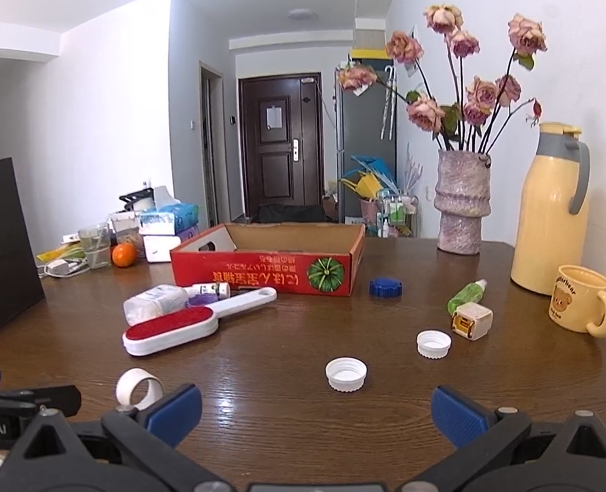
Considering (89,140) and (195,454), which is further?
(89,140)

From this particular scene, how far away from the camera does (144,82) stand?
2.687 meters

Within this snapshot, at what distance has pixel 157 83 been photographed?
269.0 cm

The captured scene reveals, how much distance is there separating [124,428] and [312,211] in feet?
6.498

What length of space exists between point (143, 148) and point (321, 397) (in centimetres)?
308.4

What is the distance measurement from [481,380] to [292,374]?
0.673ft

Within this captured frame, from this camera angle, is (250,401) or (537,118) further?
(537,118)

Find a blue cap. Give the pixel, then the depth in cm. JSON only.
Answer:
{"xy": [384, 288], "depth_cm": 53.7}

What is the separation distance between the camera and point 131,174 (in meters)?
2.905

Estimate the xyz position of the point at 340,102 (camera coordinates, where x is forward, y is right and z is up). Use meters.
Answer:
(3.112, 0.330, 1.356)

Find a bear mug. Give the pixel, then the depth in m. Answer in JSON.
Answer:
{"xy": [580, 306], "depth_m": 0.383}

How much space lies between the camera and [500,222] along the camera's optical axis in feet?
3.525

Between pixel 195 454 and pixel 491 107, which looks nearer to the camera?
pixel 195 454

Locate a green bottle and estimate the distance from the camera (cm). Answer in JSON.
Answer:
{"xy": [466, 296], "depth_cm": 47.1}

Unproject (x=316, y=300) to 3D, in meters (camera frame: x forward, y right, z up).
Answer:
(0.540, 0.021, -0.084)

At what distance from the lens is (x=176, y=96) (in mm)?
2911

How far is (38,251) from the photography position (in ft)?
10.385

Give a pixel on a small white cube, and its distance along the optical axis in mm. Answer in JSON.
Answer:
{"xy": [472, 321], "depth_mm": 393}

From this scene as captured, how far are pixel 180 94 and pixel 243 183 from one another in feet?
7.122

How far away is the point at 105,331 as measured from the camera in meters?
0.468

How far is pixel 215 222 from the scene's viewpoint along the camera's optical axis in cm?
420.9

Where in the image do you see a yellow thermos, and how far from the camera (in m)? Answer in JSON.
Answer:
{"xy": [549, 218], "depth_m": 0.495}
